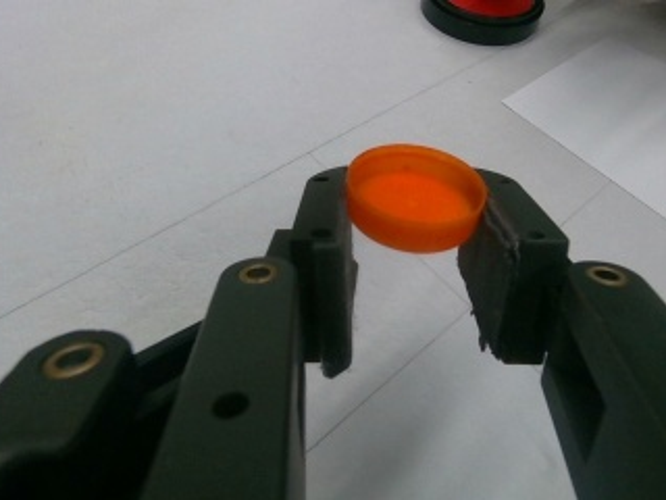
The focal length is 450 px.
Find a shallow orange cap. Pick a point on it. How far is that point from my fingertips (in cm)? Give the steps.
Where the fingertips would meet: pixel (396, 230), depth ≈ 10.8 cm
Shallow orange cap: pixel (408, 219), depth ≈ 9.3 cm
Forward = object depth − fingertip depth = 9.3 − 10.8 = -1.5 cm
Right of the fingertips ≈ 0.2 cm
Down from the fingertips ≈ -0.2 cm
Straight-line distance = √(forward² + right² + down²) = √((-1.5)² + 0.2² + (-0.2)²) = 1.5 cm
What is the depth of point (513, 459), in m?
0.130
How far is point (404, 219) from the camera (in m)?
0.093
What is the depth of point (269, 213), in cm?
17.1
